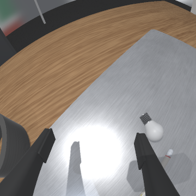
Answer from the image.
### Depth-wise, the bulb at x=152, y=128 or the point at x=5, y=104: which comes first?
The bulb at x=152, y=128

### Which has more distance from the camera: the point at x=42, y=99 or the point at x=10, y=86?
The point at x=10, y=86

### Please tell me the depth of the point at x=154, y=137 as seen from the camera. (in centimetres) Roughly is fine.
11 centimeters

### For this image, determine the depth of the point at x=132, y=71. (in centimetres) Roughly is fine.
19 centimeters

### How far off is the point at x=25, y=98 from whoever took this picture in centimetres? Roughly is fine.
20 centimeters

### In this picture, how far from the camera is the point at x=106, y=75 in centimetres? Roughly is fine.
19 centimeters

